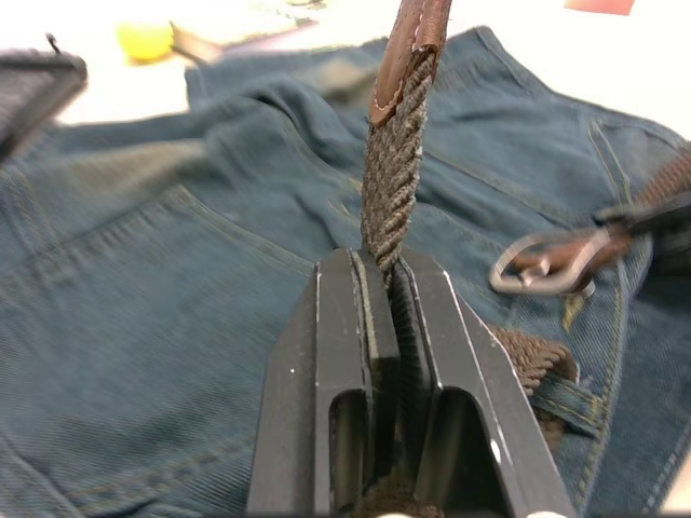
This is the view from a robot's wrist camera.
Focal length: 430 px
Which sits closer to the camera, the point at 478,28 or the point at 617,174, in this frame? The point at 617,174
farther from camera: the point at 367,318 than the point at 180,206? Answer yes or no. No
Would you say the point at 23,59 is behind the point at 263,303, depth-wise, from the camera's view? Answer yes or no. Yes
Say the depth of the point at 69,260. 0.219 m
